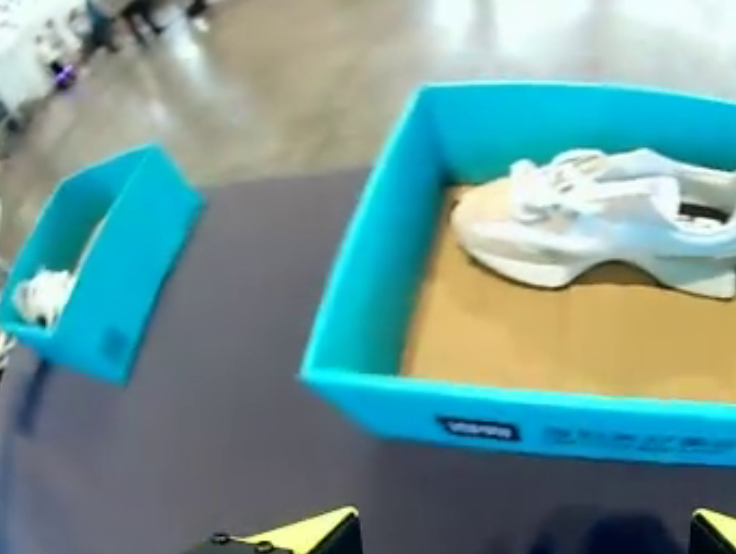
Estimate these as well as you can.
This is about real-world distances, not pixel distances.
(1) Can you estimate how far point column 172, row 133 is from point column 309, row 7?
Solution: About 1.627 m.
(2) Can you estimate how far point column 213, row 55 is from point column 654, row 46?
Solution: About 3.501 m.
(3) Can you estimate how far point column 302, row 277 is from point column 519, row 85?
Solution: About 0.311 m.
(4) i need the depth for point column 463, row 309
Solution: It's 0.423 m away.
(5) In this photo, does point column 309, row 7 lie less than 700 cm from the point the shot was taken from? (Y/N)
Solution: Y
